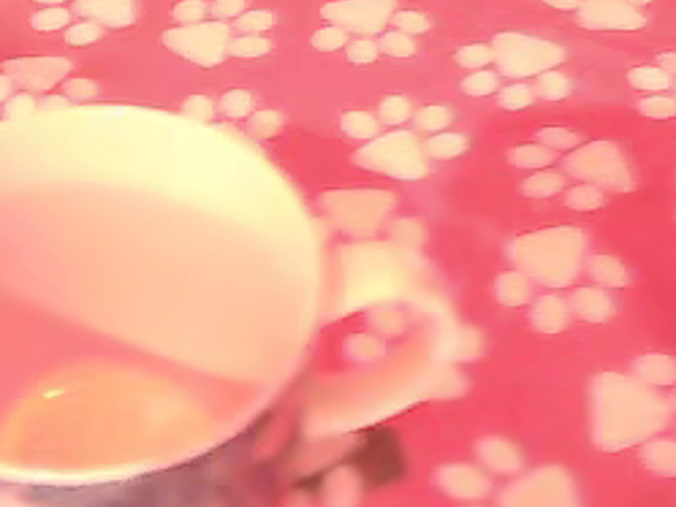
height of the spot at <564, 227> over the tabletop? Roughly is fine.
Its height is 0 inches.
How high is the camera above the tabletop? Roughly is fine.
The camera is at 9 inches.
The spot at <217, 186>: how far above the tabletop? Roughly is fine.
Its height is 3 inches.
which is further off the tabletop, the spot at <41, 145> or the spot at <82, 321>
The spot at <41, 145> is higher.
